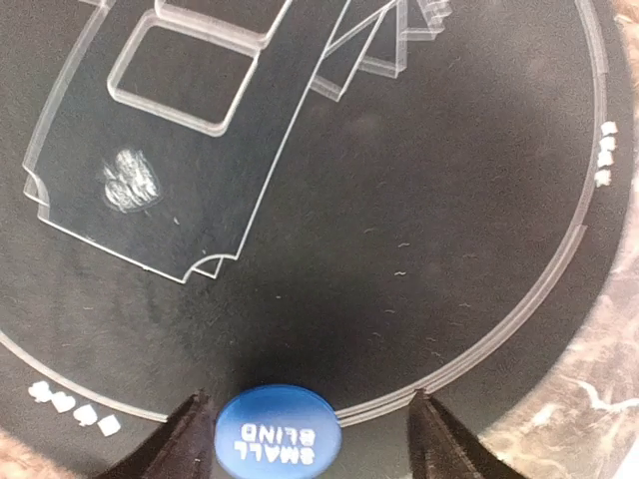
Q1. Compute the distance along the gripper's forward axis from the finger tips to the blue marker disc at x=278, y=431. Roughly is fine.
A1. about 1 cm

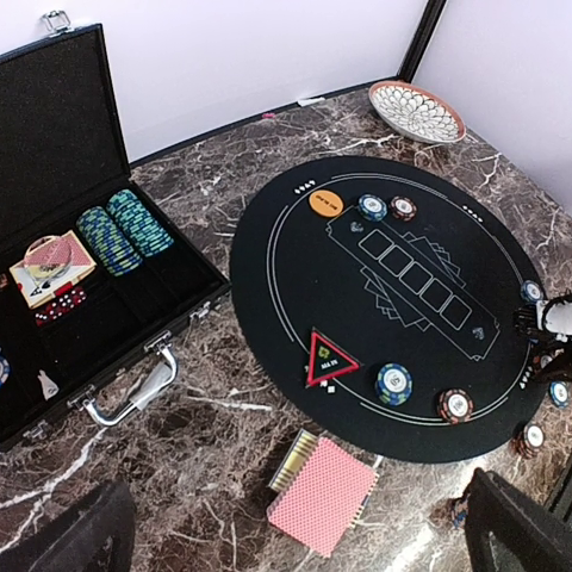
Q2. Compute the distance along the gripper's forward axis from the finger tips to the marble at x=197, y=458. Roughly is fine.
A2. about 20 cm

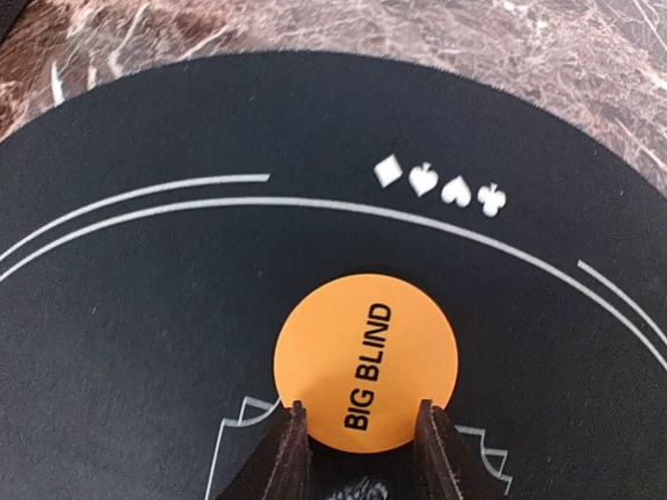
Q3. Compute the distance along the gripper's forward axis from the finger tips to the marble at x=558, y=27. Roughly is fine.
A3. about 10 cm

